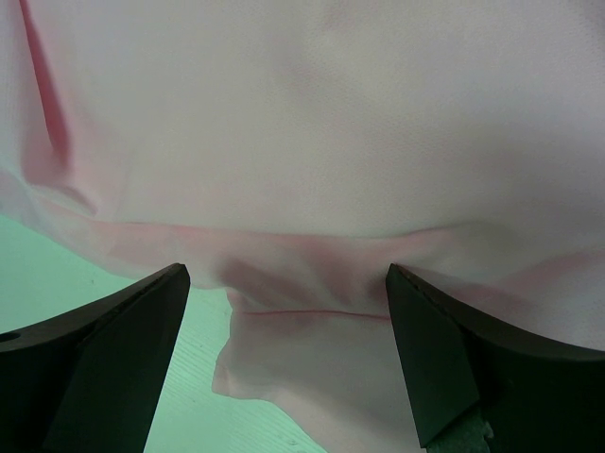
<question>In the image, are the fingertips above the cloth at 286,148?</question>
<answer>no</answer>
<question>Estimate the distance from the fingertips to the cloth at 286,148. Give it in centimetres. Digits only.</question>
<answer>5.3</answer>
